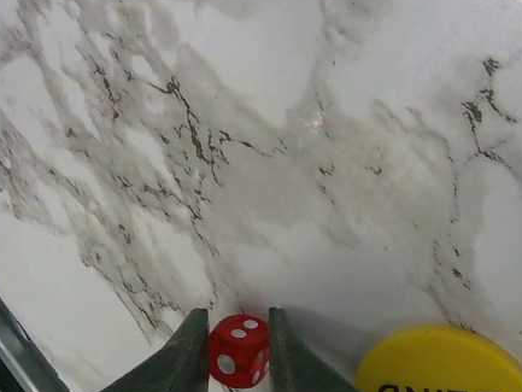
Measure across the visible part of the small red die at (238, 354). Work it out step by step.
Real size: about 2.2 cm
Endpoints: (238, 315), (238, 387)
Apparent size = 387 - 315 = 72 px
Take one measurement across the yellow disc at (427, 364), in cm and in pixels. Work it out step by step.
Real size: about 4.0 cm
Endpoints: (361, 364), (518, 364)
Apparent size = 518 - 361 = 157 px
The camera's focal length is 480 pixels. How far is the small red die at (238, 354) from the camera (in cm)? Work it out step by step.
Depth = focal length * real size / apparent size = 480 * 2.2 / 72 = 14.7 cm
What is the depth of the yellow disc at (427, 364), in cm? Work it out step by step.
Depth = focal length * real size / apparent size = 480 * 4.0 / 157 = 12.2 cm
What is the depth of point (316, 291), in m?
0.14
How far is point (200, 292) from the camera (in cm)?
16.9
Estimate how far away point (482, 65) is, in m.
0.10
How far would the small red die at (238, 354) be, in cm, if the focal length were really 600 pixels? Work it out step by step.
Depth = focal length * real size / apparent size = 600 * 2.2 / 72 = 18.3 cm
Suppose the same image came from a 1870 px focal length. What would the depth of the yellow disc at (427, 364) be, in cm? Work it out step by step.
Depth = focal length * real size / apparent size = 1870 * 4.0 / 157 = 47.6 cm
